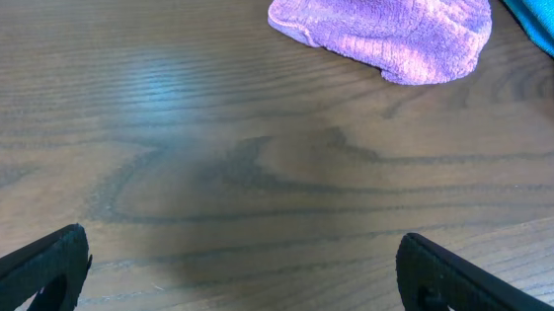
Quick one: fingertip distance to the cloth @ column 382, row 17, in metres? The cloth @ column 382, row 17 is 0.232m away.
